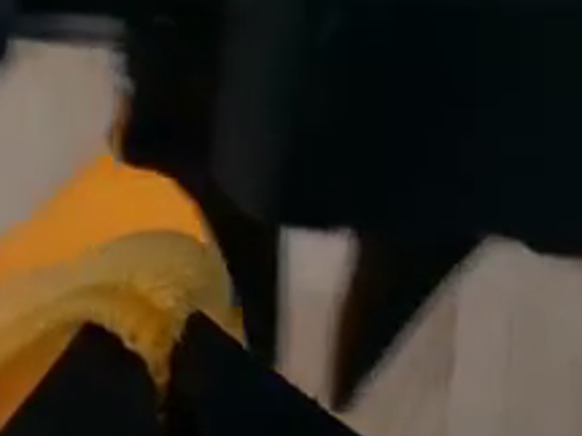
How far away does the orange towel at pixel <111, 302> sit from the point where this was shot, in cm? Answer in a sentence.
Relative to the camera, the orange towel at pixel <111, 302> sits at a depth of 10.1 cm.

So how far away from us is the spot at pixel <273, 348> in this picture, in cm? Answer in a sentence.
Measured from the camera, the spot at pixel <273, 348> is 19.3 cm away.

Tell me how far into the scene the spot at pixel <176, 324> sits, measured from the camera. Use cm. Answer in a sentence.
The camera sees the spot at pixel <176, 324> at a depth of 9.6 cm.

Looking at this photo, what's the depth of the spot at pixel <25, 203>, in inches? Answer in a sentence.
Relative to the camera, the spot at pixel <25, 203> sits at a depth of 16.3 in.

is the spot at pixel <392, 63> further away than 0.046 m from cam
Yes

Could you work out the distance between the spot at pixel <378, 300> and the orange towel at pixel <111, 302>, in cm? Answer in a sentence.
The spot at pixel <378, 300> and the orange towel at pixel <111, 302> are 8.9 cm apart.

